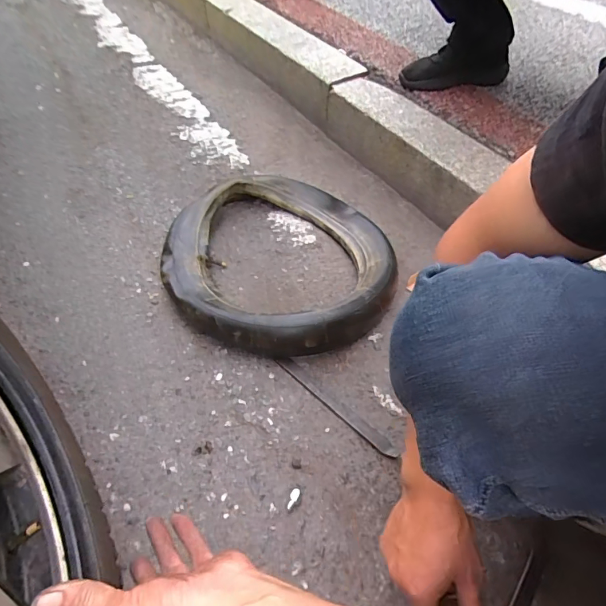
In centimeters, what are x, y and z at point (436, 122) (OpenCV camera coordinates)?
(28.1, -37.8, 88.0)

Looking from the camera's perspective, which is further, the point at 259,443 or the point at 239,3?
the point at 239,3

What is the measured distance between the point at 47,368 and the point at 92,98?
915mm

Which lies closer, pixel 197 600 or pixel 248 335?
pixel 197 600

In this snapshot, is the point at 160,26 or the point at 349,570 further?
the point at 160,26

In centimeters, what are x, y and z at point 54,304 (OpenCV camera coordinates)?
(-41.1, 0.2, 69.2)

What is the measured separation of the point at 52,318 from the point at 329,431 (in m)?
0.476

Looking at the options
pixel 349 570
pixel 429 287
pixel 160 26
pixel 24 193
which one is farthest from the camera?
pixel 160 26

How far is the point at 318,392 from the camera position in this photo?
1.996 feet

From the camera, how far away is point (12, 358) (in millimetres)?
367

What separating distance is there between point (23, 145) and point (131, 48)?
2.105ft

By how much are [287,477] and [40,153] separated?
952mm

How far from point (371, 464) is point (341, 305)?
22.4 cm

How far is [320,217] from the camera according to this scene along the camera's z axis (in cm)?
83.7

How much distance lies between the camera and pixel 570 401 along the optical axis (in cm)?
19.7

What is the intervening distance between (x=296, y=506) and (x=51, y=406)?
30.0cm

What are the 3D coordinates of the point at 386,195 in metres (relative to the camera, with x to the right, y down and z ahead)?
(0.185, -0.239, 0.931)

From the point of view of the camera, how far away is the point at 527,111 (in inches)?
34.94

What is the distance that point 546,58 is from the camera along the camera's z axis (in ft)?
3.496

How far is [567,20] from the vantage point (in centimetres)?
122.2

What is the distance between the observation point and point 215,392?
1.974 ft

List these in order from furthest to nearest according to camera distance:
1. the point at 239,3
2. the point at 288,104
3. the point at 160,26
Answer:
1. the point at 160,26
2. the point at 239,3
3. the point at 288,104

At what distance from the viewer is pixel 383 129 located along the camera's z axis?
2.890 ft
